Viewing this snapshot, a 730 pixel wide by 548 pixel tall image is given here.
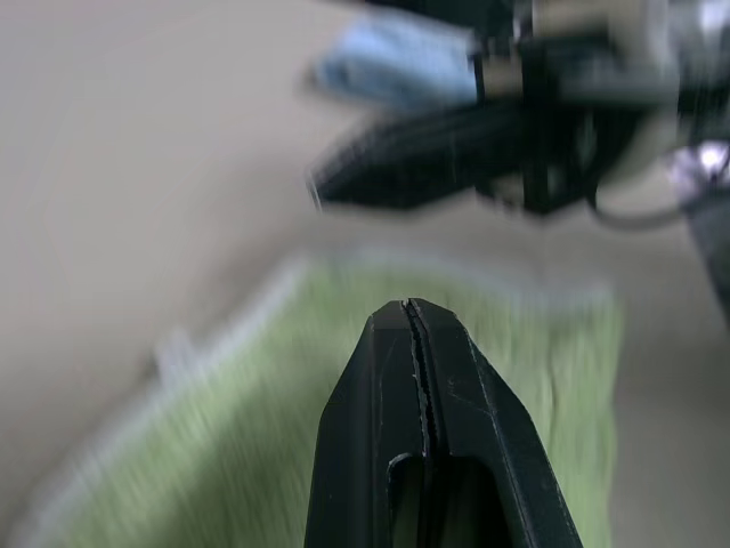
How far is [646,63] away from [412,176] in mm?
77

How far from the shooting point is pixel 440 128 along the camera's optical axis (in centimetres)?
14.8

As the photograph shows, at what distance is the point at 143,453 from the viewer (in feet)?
0.433

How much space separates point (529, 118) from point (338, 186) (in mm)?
65

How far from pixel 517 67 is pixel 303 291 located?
4.32 inches

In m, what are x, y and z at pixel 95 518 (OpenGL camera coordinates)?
(-0.072, -0.065, -0.117)

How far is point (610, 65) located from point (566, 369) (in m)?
0.117

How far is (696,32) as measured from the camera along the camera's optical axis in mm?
150

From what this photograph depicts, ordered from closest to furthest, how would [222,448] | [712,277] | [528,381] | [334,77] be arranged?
[222,448] → [528,381] → [712,277] → [334,77]

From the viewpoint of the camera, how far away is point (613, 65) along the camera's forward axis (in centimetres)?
13.3

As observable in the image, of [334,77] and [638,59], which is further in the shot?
[334,77]

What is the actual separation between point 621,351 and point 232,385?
0.556 feet

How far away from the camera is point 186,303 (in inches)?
7.26

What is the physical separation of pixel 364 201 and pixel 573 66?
0.075 meters

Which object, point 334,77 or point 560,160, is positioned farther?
point 334,77

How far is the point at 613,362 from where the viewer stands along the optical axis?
0.650ft

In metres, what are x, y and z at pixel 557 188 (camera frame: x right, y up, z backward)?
(0.064, 0.029, -0.151)

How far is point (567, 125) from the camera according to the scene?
0.140m

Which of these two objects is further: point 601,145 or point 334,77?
point 334,77

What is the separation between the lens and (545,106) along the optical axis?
0.137 m

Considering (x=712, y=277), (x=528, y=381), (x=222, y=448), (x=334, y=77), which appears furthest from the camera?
(x=334, y=77)

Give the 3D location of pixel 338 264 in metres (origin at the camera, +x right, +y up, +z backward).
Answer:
(-0.012, 0.005, -0.196)

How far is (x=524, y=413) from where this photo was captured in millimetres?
65
